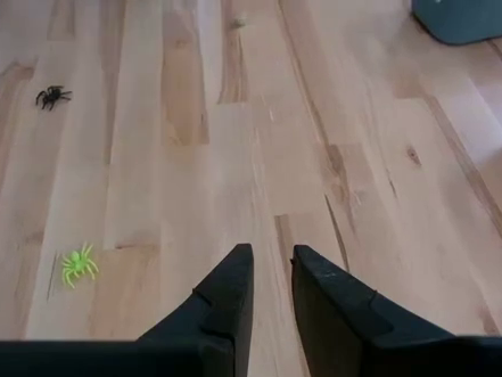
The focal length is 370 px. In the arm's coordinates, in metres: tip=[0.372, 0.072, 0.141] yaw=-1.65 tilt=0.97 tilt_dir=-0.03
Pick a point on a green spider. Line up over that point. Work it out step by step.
Green spider: at (79, 263)
Spot straight below the gripper: (276, 366)
Gap right in the image ≈ -0.141 m
Gap up in the image ≈ 0.069 m
Image right, in the arm's axes = (cos(yaw), sin(yaw)) = (cos(-1.65), sin(-1.65)) = (-0.079, -0.997)
Image up, in the arm's axes = (-sin(yaw), cos(yaw)) = (0.997, -0.079)
Move = gap right · image right + gap up · image up = -0.141 · (-0.079, -0.997) + 0.069 · (0.997, -0.079) = (0.080, 0.135) m
Target = tip + move = (0.372, 0.072) + (0.080, 0.135) = (0.452, 0.207) m
Distance to move = √(0.080² + 0.135²) = 0.157 m
Lined up already (within 0.02 m)? 0.157 ≥ 0.02, so no
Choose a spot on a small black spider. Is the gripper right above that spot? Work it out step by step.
Small black spider: at (54, 95)
Spot straight below the gripper: (276, 366)
Gap right in the image ≈ -0.209 m
Gap up in the image ≈ 0.247 m
Image right, in the arm's axes = (cos(yaw), sin(yaw)) = (cos(-1.65), sin(-1.65)) = (-0.079, -0.997)
Image up, in the arm's axes = (-sin(yaw), cos(yaw)) = (0.997, -0.079)
Move = gap right · image right + gap up · image up = -0.209 · (-0.079, -0.997) + 0.247 · (0.997, -0.079) = (0.263, 0.189) m
Target = tip + move = (0.372, 0.072) + (0.263, 0.189) = (0.635, 0.261) m
Distance to move = √(0.263² + 0.189²) = 0.324 m
Lined up (within 0.02 m)? 0.324 ≥ 0.02, so no
